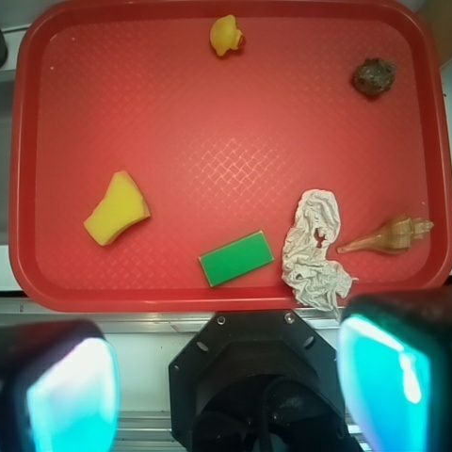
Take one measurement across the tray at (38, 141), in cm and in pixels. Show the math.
Real span: about 41.3 cm
Opposite edges: (11, 156), (448, 156)
Apparent span = 448 - 11 = 437 px
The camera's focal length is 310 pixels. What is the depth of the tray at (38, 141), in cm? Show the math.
Distance from the camera = focal length * real span / apparent span = 310 * 41.3 / 437 = 29.3 cm
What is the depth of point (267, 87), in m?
0.296
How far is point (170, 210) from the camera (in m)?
0.290
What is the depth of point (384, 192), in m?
0.294
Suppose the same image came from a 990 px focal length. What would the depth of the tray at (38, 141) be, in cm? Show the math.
Distance from the camera = focal length * real span / apparent span = 990 * 41.3 / 437 = 93.6 cm
